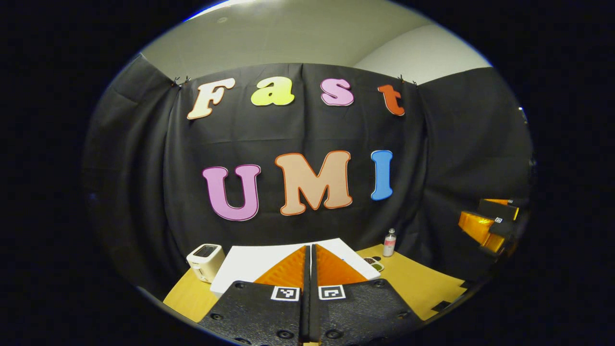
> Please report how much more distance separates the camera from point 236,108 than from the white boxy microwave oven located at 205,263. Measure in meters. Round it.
0.28 m
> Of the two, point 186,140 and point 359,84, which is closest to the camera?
point 186,140
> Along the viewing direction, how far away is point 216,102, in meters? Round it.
0.62 m
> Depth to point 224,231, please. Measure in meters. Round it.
0.57 m
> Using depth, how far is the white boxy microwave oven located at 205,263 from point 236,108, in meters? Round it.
0.77 m
